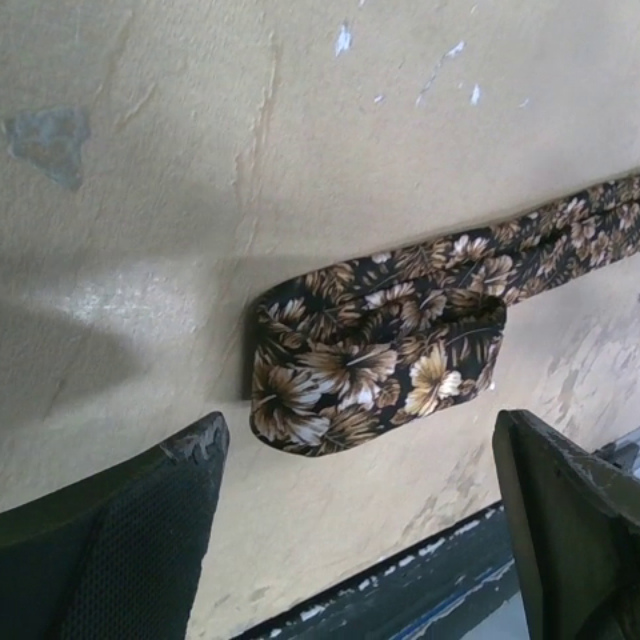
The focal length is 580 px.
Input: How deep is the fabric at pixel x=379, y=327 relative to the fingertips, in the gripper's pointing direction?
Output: 2.0 in
